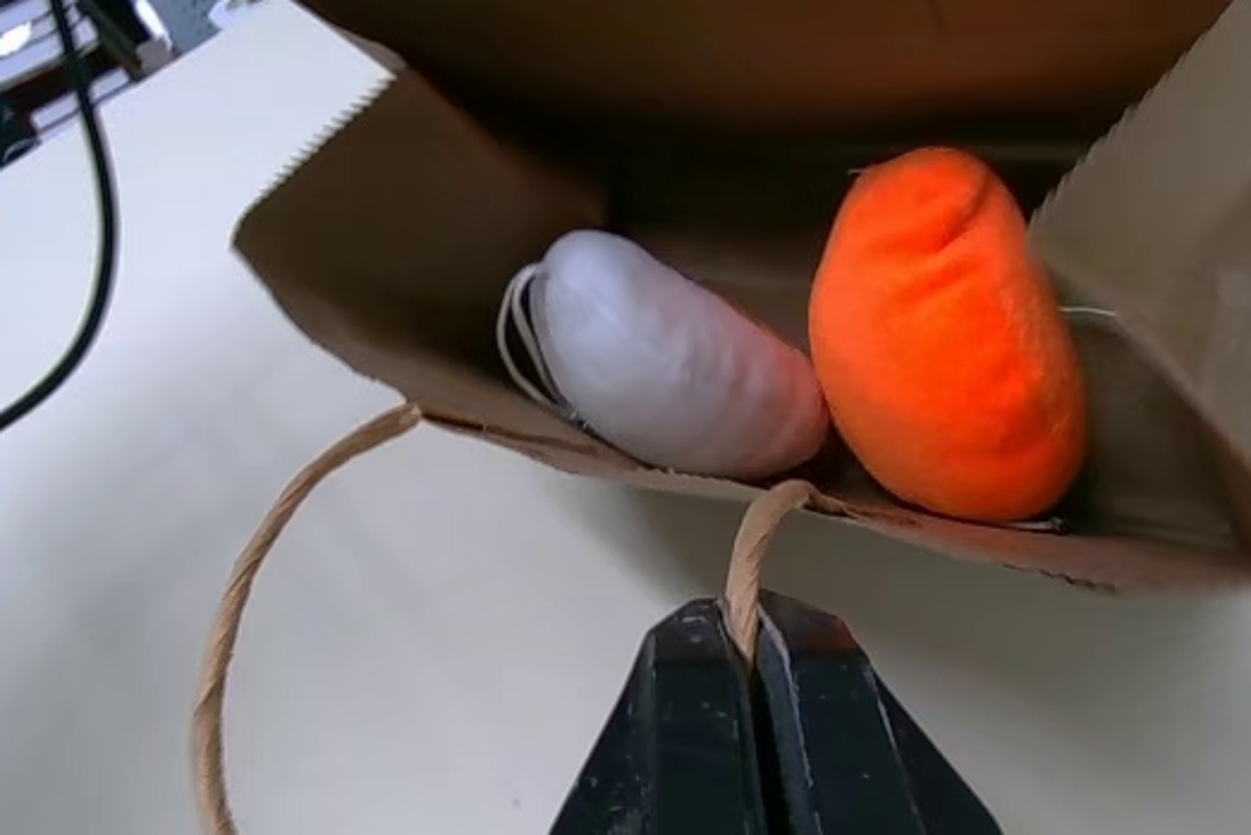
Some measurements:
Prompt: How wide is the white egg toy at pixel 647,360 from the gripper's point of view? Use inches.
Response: 1.6 inches

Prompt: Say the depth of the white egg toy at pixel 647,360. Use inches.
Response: 8.2 inches

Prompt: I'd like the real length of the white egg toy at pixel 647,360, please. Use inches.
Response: 3.3 inches

